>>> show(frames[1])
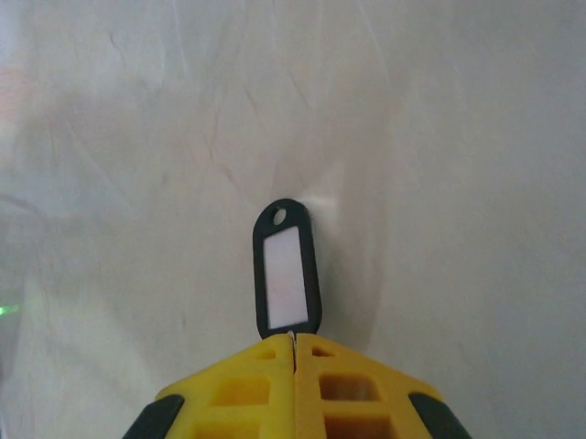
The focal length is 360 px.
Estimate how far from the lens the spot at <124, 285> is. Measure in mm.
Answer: About 166 mm
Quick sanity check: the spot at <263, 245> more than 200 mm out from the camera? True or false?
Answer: False
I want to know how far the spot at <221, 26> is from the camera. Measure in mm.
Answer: About 141 mm
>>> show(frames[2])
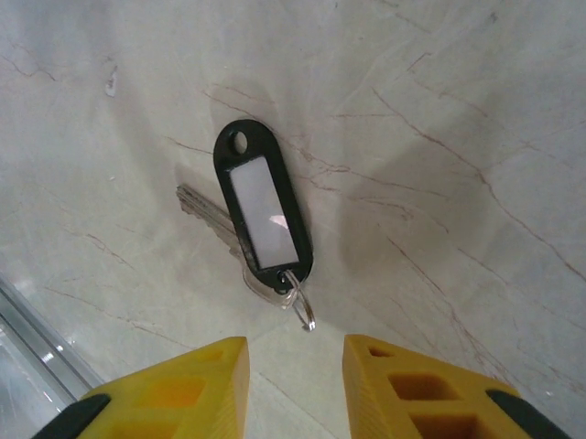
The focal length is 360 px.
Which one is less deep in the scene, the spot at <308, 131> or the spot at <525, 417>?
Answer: The spot at <525, 417>
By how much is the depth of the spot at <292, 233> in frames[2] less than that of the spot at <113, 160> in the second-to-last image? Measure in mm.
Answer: 80 mm
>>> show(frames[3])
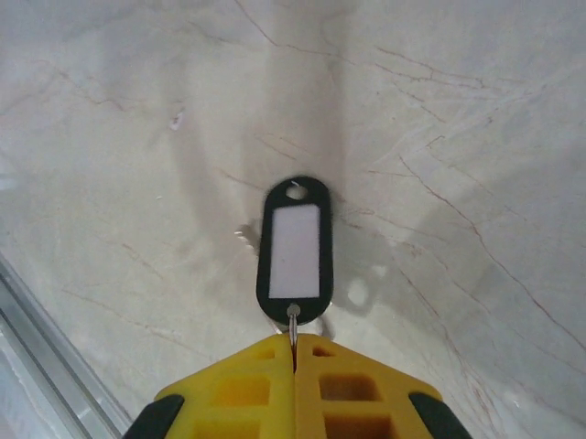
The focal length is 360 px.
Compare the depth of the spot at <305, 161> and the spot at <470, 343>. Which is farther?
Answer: The spot at <305, 161>
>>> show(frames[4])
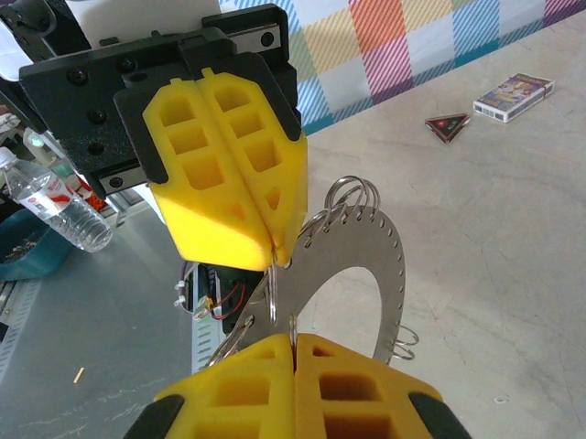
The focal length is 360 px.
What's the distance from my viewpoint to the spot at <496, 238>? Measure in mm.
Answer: About 403 mm
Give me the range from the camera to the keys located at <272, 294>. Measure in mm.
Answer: About 121 mm
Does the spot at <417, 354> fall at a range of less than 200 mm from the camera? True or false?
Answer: False
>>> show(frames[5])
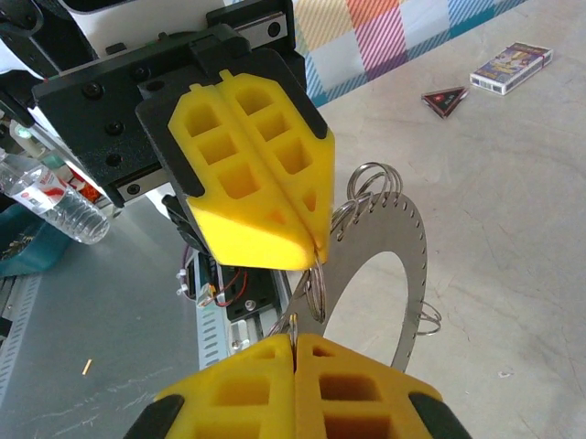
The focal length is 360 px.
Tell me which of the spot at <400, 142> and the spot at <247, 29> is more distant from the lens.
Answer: The spot at <400, 142>
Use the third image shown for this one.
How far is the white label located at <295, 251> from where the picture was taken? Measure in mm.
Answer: About 105 mm
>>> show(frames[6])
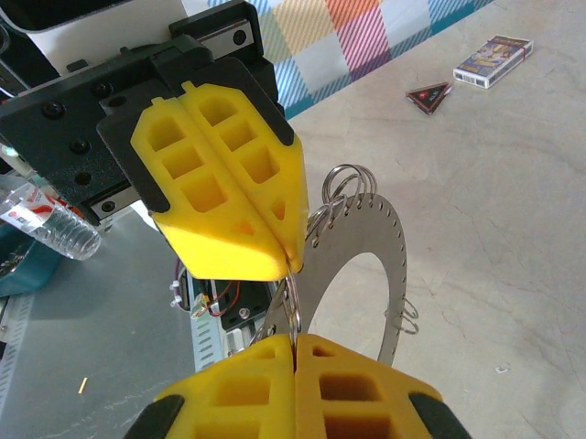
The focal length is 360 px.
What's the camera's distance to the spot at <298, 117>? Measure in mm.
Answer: About 661 mm
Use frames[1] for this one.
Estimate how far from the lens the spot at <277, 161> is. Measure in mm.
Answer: About 124 mm
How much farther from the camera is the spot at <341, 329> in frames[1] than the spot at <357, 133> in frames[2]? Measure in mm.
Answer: 26 mm
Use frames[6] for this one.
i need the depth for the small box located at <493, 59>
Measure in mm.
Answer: About 506 mm
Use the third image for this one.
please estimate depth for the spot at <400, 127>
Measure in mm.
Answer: About 103 mm
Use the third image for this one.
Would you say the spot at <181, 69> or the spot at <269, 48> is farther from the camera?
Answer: The spot at <181, 69>
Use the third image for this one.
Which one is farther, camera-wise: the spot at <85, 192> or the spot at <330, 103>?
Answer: The spot at <85, 192>
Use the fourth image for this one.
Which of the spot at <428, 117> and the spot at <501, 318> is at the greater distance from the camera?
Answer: The spot at <428, 117>
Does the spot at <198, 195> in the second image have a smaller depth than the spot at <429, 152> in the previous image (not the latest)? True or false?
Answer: True
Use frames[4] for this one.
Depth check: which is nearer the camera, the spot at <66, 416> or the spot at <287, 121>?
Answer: The spot at <287, 121>
